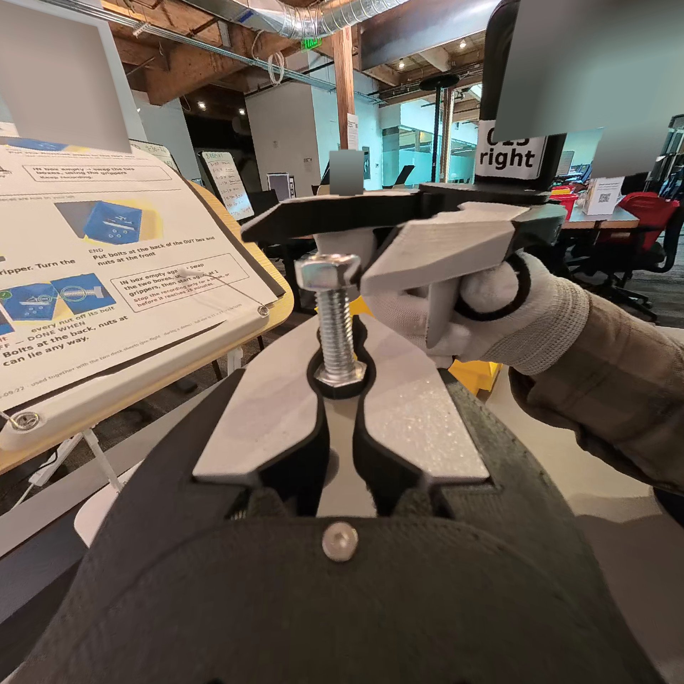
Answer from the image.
**Question:** Can you tell me whether the spot at (161,404) or the spot at (93,532) is closer to the camera?
**Answer:** The spot at (93,532).

**Question:** Distance from the spot at (377,286) to the spot at (613,498), in cm?
**Answer:** Roughly 35.9 centimeters.

**Question:** What depth does the camera see the spot at (613,498) at, in cm?
**Answer:** Roughly 27.6 centimeters.

**Question:** how far away is the spot at (377,286) from the camera in this shot
[cm]
**Answer:** Roughly 8.0 centimeters.

**Question:** Give the depth of the spot at (36,602) relative to the camera. [cm]
**Answer:** Roughly 24.2 centimeters.

**Question:** What distance separates the spot at (467,455) from the camera, in cm?
**Answer:** Roughly 6.7 centimeters.

**Question:** How far is the spot at (161,404) located from the spot at (355,319), in cm?
**Answer:** Roughly 189.8 centimeters.

**Question:** What depth does the camera see the spot at (355,319) at, in cm?
**Answer:** Roughly 12.2 centimeters.

